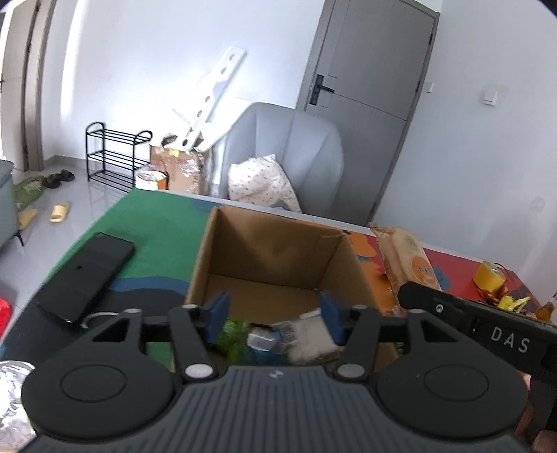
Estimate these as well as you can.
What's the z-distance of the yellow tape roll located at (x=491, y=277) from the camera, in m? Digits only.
0.439
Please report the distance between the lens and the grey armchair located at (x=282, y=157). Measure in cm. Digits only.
103.9
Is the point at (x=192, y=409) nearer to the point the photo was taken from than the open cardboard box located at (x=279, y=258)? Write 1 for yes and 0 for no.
1
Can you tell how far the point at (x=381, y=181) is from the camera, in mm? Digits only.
1972
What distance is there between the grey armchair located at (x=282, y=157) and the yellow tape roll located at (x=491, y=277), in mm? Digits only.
869
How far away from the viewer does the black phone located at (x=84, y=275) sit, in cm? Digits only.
25.5
